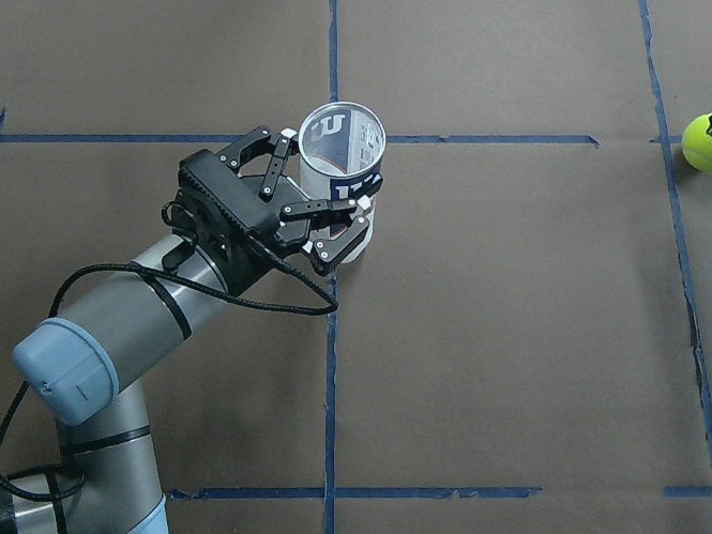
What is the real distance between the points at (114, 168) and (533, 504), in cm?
59.5
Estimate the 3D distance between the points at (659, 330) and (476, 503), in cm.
27.5
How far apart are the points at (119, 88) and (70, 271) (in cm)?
24.1
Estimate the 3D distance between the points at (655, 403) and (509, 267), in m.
0.209
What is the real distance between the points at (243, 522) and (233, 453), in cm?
6.8
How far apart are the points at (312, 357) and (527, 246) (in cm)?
27.4
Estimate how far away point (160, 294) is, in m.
0.557
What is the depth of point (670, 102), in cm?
92.1
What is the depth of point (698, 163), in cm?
86.6
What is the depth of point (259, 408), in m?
0.787
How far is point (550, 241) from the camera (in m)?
0.856
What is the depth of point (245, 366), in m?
0.799
